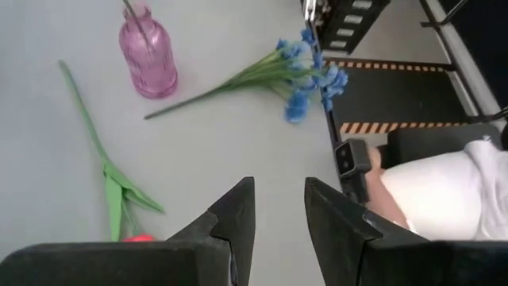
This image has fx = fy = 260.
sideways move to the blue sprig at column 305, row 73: 64 millimetres right
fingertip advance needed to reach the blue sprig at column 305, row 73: 312 millimetres
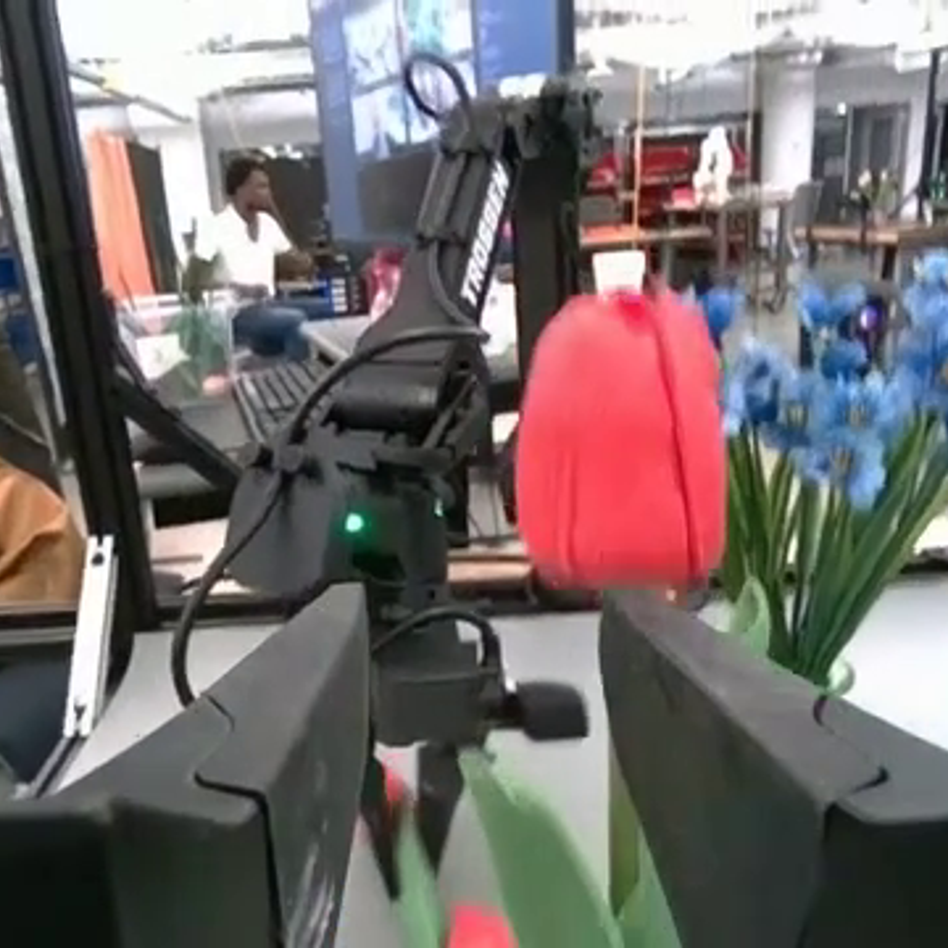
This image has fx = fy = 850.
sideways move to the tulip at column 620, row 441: 20 millimetres right
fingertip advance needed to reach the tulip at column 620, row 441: 18 millimetres
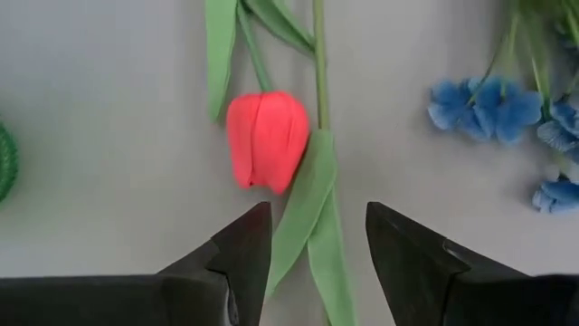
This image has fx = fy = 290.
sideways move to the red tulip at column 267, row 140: 21 millimetres left
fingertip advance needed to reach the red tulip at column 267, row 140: 23 millimetres
